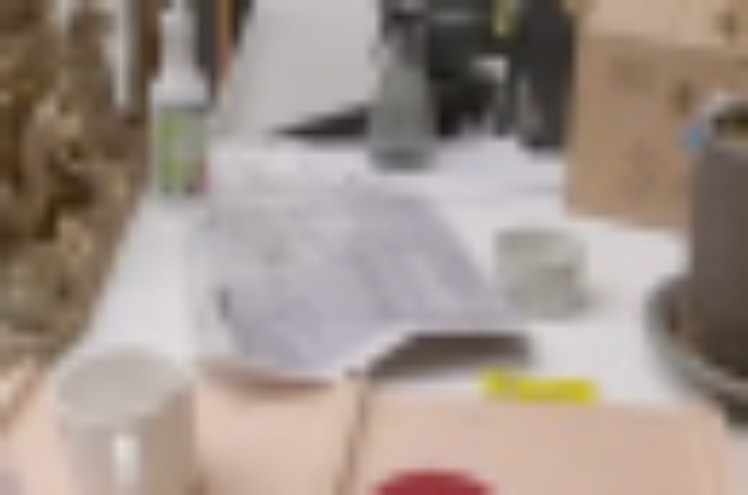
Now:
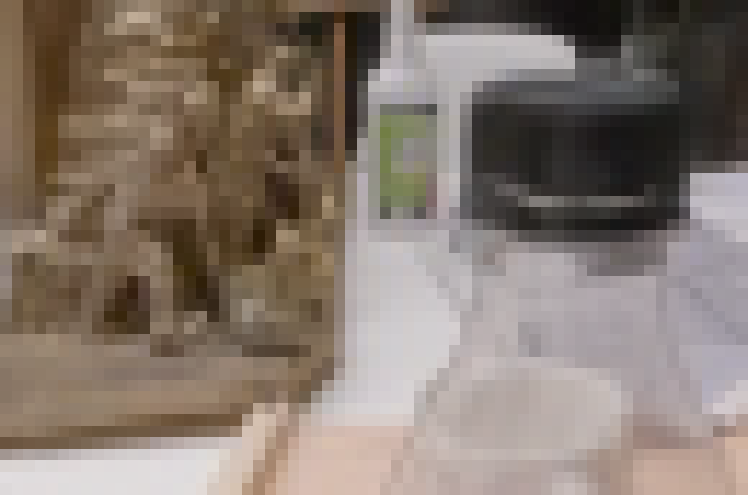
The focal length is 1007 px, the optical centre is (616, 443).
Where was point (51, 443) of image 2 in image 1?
out of view
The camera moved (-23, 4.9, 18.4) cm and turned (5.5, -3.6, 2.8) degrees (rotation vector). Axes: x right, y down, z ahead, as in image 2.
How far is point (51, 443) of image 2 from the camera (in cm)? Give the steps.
In image 1: out of view, so can't triangulate
Depth by eye ≈ 51.2 cm
